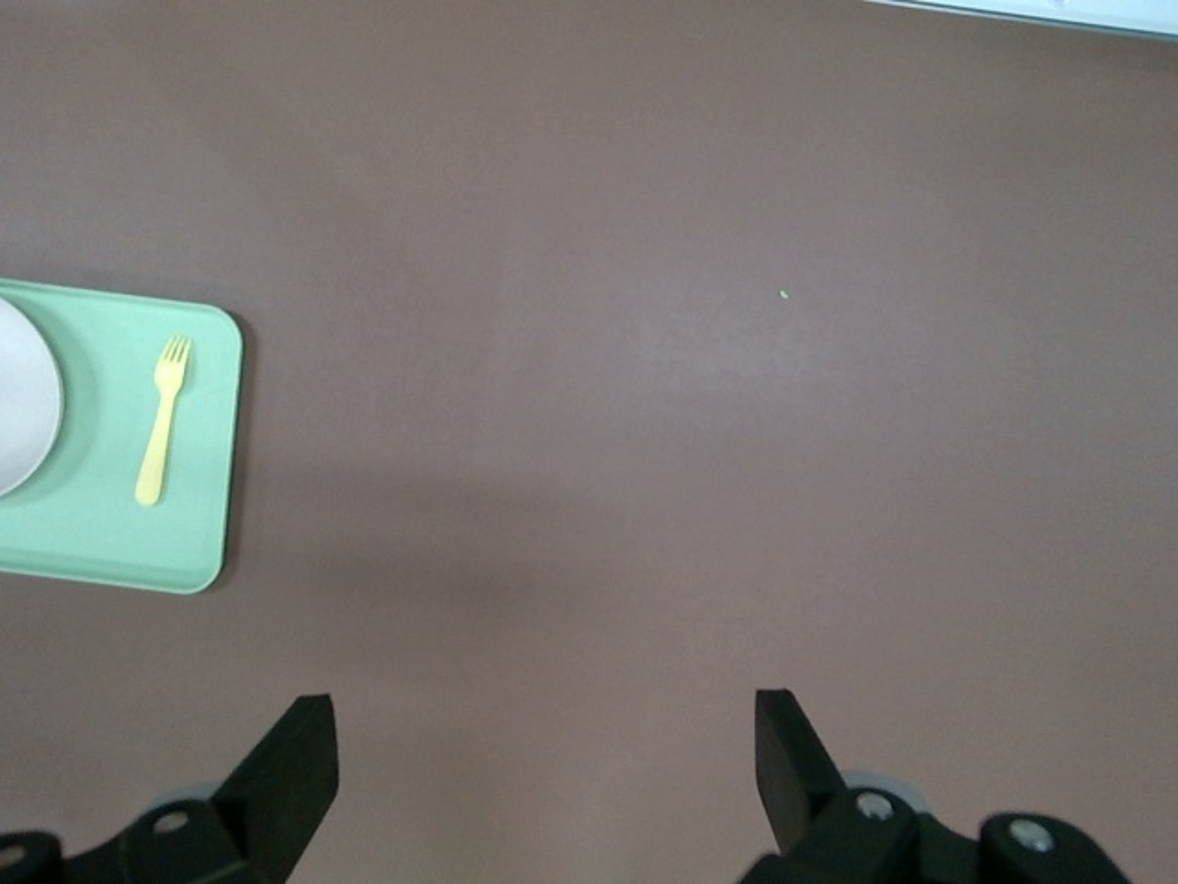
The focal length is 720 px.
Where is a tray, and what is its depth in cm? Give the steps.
Pixel: (76, 523)
Edges: (98, 582), (123, 295)
Apparent size = √((123 - 98)² + (582 - 295)²) = 288 px
Physical size ≈ 26.7 cm
Distance = focal length × physical size / apparent size = 720 × 26.7 / 288 = 66.8 cm
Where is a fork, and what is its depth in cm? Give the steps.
Pixel: (173, 360)
Edges: (143, 503), (177, 335)
Apparent size = √((177 - 143)² + (503 - 335)²) = 171 px
Physical size ≈ 15.8 cm
Distance = focal length × physical size / apparent size = 720 × 15.8 / 171 = 66.5 cm
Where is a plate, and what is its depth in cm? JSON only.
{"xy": [30, 382], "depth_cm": 64.3}
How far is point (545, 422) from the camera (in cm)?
64.8
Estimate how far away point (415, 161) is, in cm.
63.4
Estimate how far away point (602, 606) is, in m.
0.659
